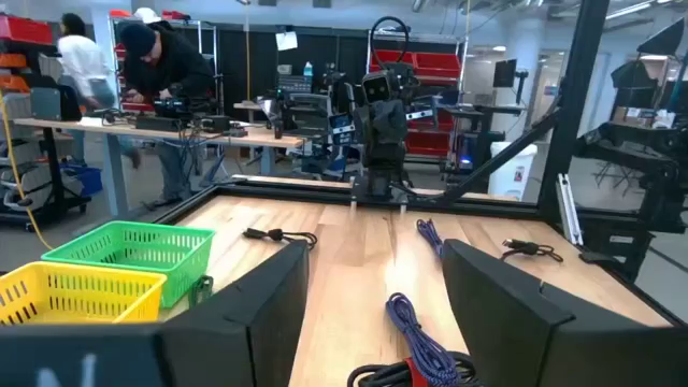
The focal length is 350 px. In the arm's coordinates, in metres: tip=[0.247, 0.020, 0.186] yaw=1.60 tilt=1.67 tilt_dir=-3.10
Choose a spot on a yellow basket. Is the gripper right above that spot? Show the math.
Yellow basket: pixel (54, 294)
Where the gripper would land: below the picture
Offset right in the picture ≈ -0.299 m
Offset up in the picture ≈ 0.211 m
Picture right, in the arm's axes = (cos(yaw), sin(yaw)) = (cos(1.60), sin(1.60)) = (-0.029, 1.000)
Picture up, in the arm's axes = (-sin(yaw), cos(yaw)) = (-1.000, -0.029)
Move = offset right × picture right + offset up × picture up = -0.299 × (-0.029, 1.000) + 0.211 × (-1.000, -0.029) = (-0.202, -0.305) m
Goal = tip + move = (0.247, 0.020) + (-0.202, -0.305) = (0.045, -0.285) m
Distance to move = √((-0.202)² + (-0.305)²) = 0.366 m
Lined up (within 0.02 m)? 0.366 ≥ 0.02, so no
